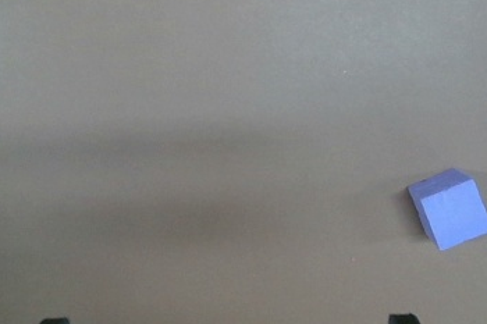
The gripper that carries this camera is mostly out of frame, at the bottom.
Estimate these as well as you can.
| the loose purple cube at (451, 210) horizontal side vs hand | Right. |
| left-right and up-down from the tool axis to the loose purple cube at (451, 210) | 20.2 cm to the right / 7.1 cm down. |
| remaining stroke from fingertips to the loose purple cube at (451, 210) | 37.7 cm. |
